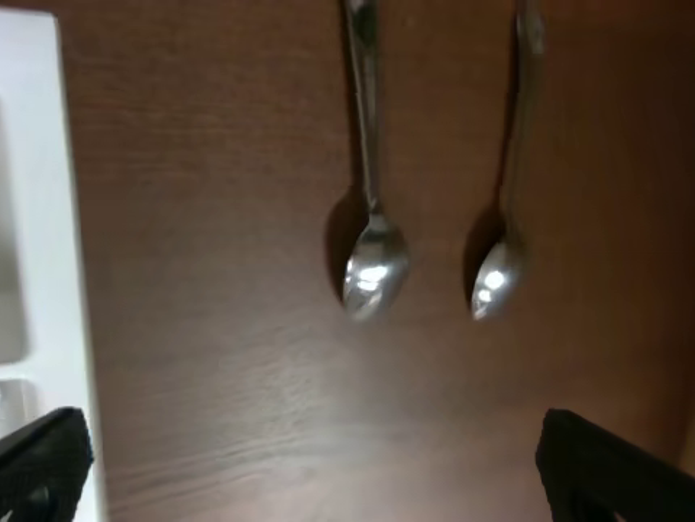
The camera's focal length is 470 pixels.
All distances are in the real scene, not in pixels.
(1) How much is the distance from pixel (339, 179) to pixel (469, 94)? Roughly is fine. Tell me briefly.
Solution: I get 4 in.
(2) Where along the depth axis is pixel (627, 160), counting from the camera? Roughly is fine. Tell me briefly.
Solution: I'd say 14 in.
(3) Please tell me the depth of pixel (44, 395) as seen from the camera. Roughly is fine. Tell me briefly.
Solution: Its depth is about 7 in.
